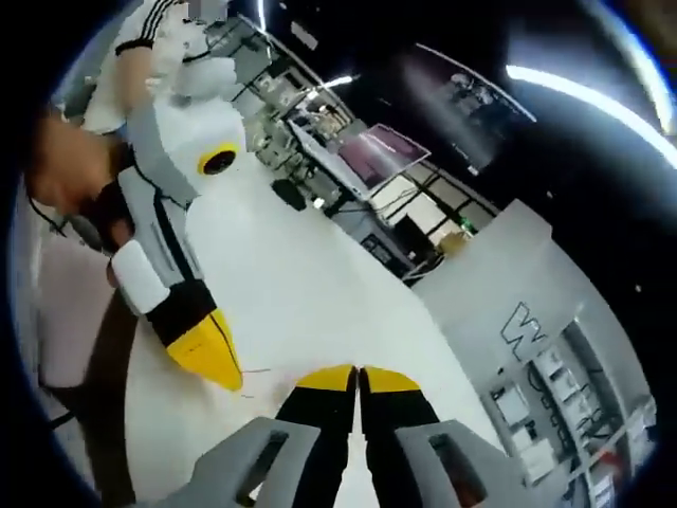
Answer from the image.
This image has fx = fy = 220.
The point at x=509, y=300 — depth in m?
2.40

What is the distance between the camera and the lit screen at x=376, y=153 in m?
0.69

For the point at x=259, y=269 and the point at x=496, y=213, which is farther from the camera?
point at x=496, y=213

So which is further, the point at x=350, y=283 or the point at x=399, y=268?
point at x=399, y=268

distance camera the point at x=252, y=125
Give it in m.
3.40

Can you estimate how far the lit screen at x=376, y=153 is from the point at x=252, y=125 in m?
4.08

